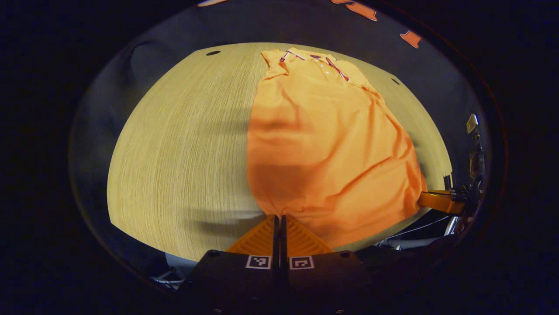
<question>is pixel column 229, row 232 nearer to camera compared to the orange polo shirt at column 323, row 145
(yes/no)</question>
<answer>yes</answer>
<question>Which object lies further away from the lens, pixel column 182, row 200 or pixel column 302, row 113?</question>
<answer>pixel column 302, row 113</answer>
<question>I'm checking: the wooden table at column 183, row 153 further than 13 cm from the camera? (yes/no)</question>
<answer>yes</answer>
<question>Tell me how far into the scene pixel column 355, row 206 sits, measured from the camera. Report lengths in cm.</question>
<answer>16.4 cm</answer>
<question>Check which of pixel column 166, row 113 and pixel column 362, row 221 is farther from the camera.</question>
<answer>pixel column 166, row 113</answer>
